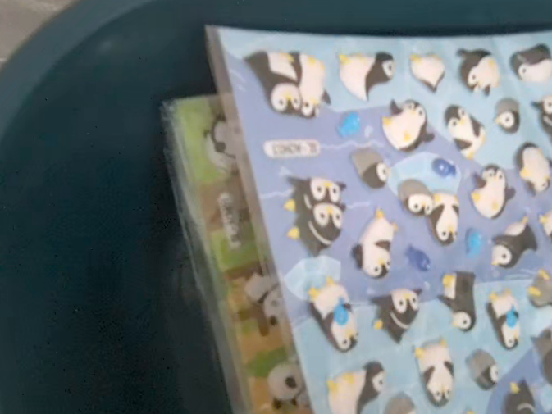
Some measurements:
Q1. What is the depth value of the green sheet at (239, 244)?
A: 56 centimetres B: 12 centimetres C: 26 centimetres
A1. B

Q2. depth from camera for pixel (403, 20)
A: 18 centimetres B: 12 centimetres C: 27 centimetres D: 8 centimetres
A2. B

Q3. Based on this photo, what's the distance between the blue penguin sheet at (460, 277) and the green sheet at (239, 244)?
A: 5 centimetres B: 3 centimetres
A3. A

